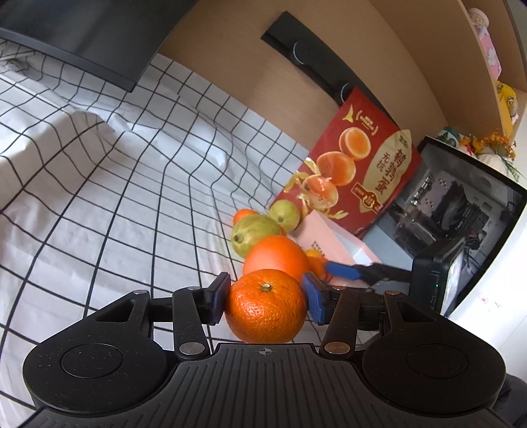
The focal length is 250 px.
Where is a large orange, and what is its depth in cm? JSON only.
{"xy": [275, 252], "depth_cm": 23.3}
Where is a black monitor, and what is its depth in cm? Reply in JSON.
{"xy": [110, 39], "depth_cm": 22.9}
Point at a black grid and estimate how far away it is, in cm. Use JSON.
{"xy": [121, 191], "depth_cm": 25.4}
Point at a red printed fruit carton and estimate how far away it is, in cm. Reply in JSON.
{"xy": [363, 159], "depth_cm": 51.4}
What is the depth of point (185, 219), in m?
0.30
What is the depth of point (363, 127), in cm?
49.6
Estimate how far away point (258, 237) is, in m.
0.28
